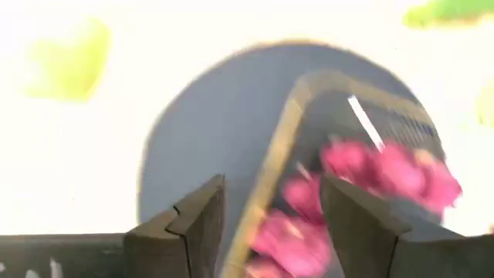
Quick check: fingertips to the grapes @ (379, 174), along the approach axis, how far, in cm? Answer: 10.6
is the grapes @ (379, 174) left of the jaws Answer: no
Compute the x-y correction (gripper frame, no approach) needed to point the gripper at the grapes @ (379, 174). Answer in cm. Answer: right 10.7, then down 5.0
